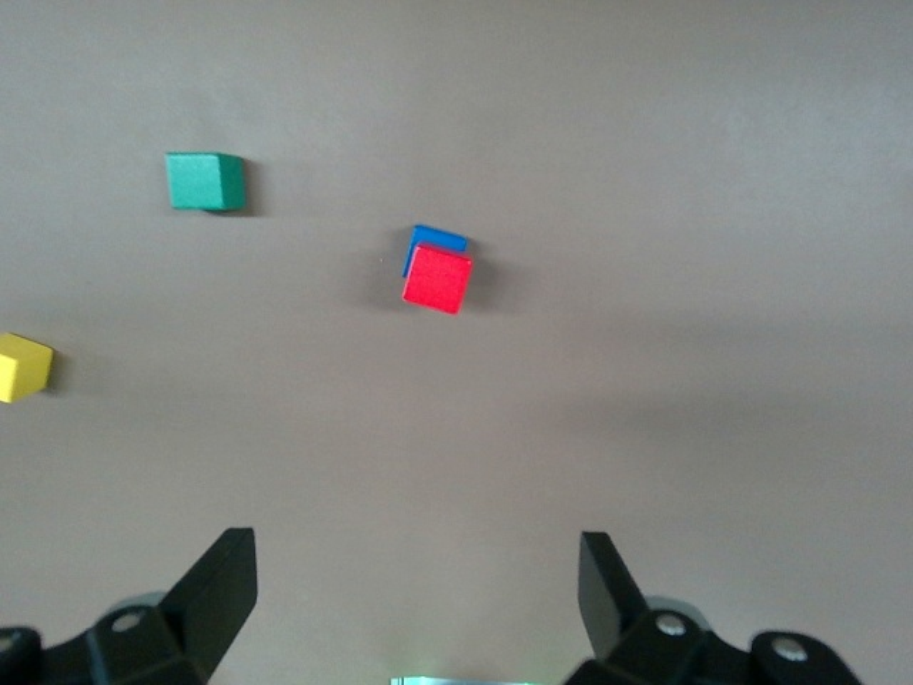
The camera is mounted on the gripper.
Question: Where along the depth axis is the red block, counting from the camera?
Answer: The red block appears at a camera distance of 46.7 cm.

Question: Would you mind estimating how wide the red block is?
Answer: The true width of the red block is 5.0 cm.

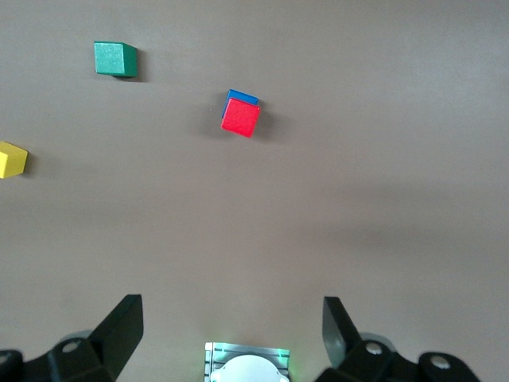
Question: Where along the depth axis is the red block, counting from the camera?
Answer: The red block appears at a camera distance of 47.3 cm.

